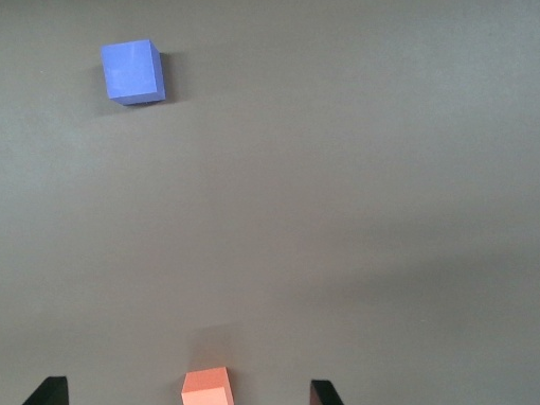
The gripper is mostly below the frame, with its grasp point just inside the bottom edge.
### fingertips to the cube near (207, 390), forward component along the tool axis only in centimeters? Leave out the unit.
37.6

### How much does the wrist need to advance for the fingertips to be even with the blue block near (133, 72) in centimeters? Leave out the unit.
34.5

### How do I reposition the tool tip sideways and up or down so it's aimed at the blue block near (133, 72) in centimeters? Leave out the unit. Positive means right and up.
[-8.7, +21.6]

